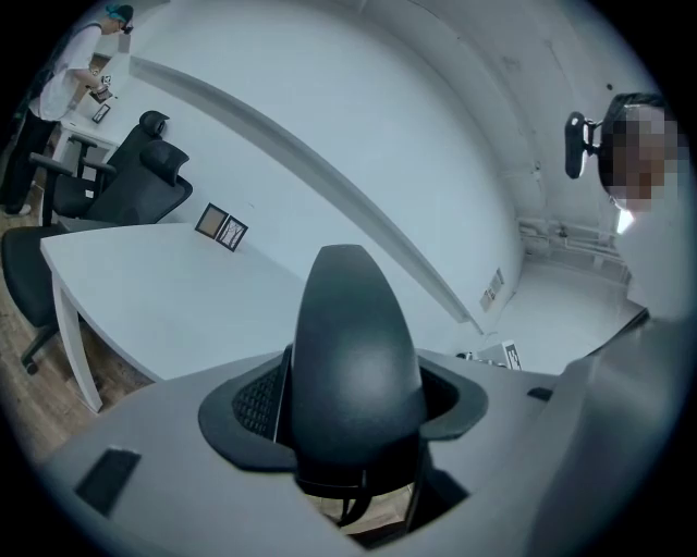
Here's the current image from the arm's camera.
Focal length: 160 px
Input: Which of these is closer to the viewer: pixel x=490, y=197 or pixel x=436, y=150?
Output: pixel x=436, y=150
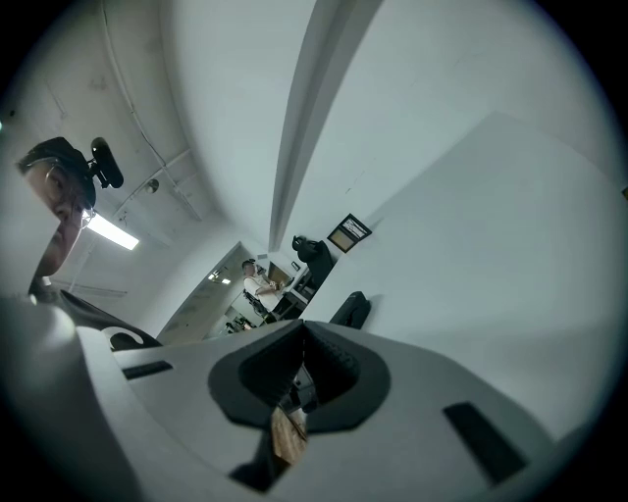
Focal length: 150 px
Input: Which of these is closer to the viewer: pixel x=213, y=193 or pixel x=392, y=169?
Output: pixel x=392, y=169
